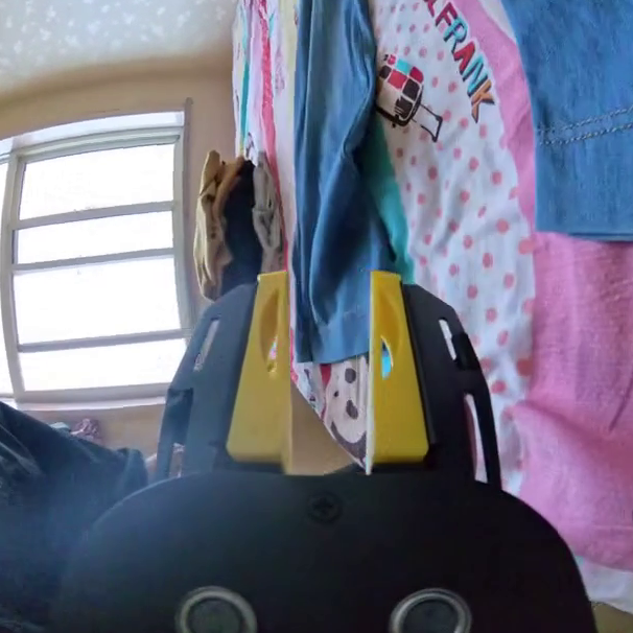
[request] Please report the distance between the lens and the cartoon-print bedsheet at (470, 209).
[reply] 0.165 m
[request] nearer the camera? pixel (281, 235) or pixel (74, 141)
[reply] Pixel (281, 235)
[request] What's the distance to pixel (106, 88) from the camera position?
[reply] 1.221 m
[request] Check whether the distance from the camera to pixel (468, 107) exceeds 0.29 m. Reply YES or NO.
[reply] NO
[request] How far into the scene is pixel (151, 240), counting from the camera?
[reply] 1.629 m
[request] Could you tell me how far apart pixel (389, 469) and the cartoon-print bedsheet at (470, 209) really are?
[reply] 0.168 m
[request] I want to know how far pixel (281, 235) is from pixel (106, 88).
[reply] 1.947 m
